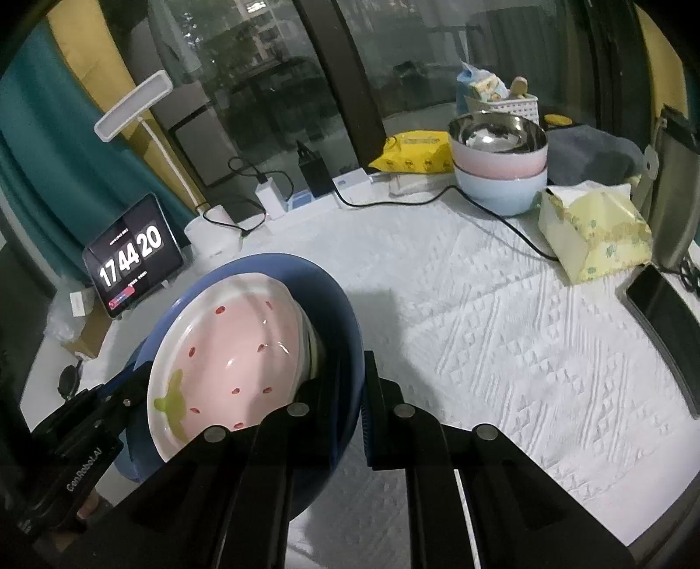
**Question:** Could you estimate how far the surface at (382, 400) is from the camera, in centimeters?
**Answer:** 8.7cm.

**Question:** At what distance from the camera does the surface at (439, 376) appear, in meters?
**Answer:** 0.192m.

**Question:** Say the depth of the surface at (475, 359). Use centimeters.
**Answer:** 18.9cm.

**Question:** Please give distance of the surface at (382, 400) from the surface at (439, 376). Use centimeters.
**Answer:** 12.5cm.

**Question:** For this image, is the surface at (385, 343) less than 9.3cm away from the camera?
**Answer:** No.

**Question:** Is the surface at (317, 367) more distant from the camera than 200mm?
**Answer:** No.

